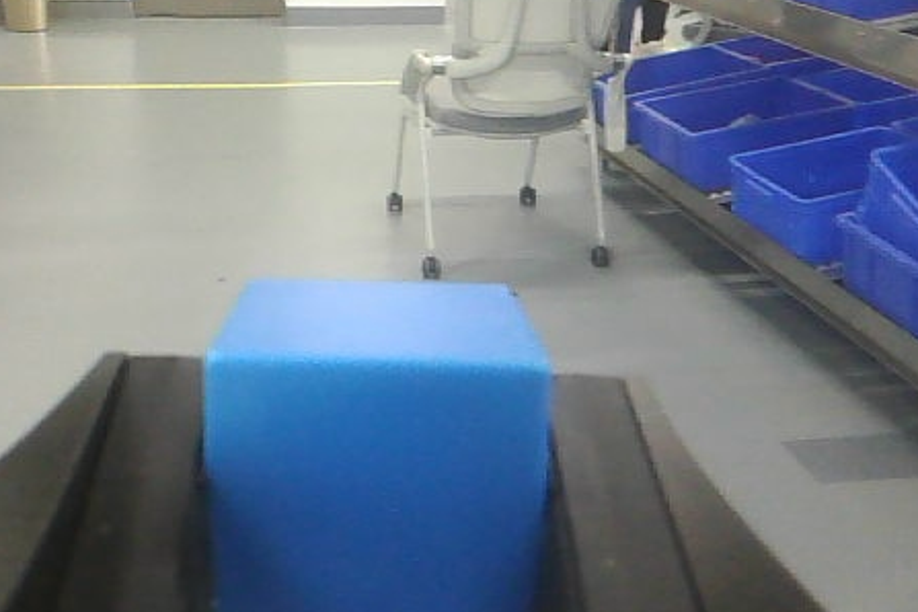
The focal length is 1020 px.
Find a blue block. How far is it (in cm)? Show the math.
Pixel: (380, 409)
Opposite edges: (209, 475), (548, 484)
Size in pixels = √((548 − 209)² + (484 − 475)²) = 339 px
Physical size ≈ 3.1 cm
Distance from the camera = focal length × physical size ÷ size in pixels = 1020 × 3.1 ÷ 339 = 9.3 cm
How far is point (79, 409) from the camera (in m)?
0.100
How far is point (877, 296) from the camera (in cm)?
194.4
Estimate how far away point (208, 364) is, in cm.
9.6
